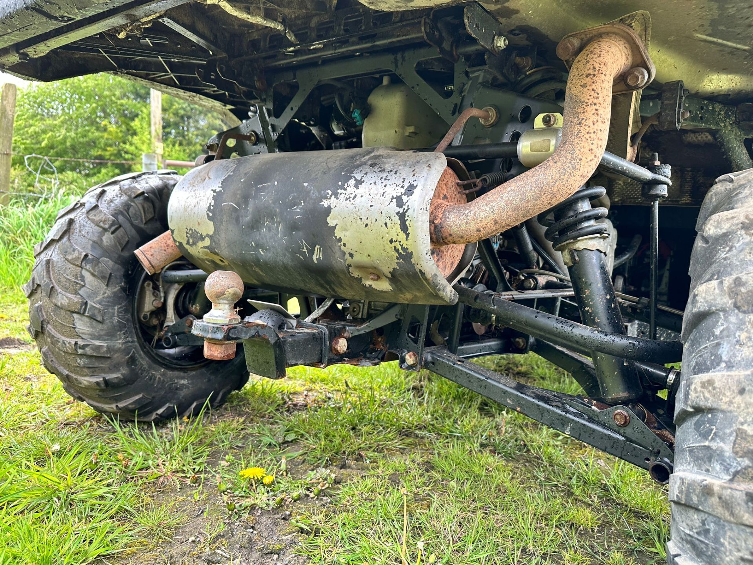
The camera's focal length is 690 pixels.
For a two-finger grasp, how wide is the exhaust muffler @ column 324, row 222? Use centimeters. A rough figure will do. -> 21 centimeters
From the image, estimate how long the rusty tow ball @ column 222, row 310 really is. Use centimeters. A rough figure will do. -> Maybe 14 centimeters.
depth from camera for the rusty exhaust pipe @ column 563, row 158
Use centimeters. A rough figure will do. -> Somewhere near 91 centimeters.
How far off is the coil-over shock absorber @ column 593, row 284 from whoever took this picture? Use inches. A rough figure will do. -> 42 inches from the camera.
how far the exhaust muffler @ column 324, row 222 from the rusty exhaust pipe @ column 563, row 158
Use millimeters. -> roughly 343 millimeters
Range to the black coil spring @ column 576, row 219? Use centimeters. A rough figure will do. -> That's 106 centimeters.
